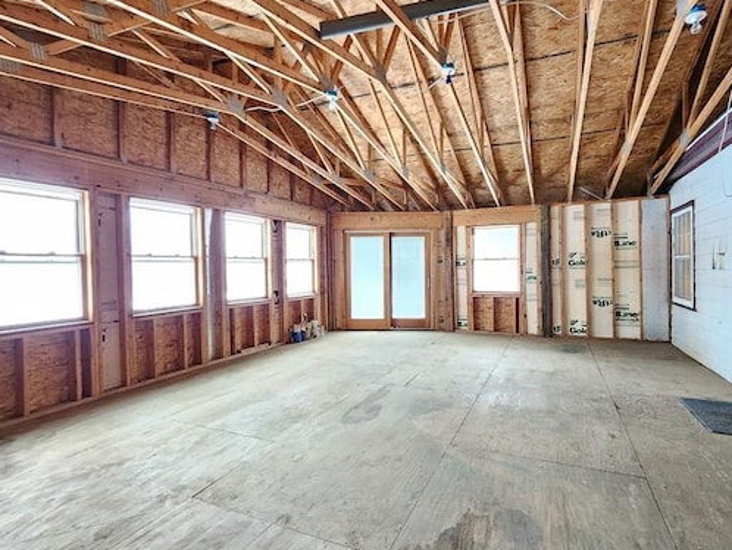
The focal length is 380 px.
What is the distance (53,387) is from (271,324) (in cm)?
324

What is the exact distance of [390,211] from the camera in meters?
8.65

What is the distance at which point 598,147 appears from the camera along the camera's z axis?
6186 millimetres

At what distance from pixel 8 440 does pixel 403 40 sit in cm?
575

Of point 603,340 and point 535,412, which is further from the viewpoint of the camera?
point 603,340

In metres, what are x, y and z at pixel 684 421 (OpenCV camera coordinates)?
(2.81, 1.29, 3.20)

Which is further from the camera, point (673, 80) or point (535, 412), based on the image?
point (673, 80)

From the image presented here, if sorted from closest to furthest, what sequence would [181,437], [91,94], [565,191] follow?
[181,437], [91,94], [565,191]

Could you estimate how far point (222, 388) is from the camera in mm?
4534

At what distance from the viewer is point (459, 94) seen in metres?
5.44

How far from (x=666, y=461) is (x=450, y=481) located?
1.58 metres

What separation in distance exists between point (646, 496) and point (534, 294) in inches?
220

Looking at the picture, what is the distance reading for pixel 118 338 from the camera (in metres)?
4.63

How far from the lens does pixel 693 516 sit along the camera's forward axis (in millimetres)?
2005

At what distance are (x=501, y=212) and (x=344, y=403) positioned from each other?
547cm

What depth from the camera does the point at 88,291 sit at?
4334mm

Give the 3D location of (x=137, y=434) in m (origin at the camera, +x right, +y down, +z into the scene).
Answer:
(-1.97, 1.38, 3.34)

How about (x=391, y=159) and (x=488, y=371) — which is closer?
(x=488, y=371)

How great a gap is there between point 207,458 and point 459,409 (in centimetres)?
224

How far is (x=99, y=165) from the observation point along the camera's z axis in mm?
4419

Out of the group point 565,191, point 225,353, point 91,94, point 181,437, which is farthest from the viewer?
point 565,191

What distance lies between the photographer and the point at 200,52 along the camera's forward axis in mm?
4735

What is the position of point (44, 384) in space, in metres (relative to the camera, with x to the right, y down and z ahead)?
(-3.31, 1.13, 4.04)
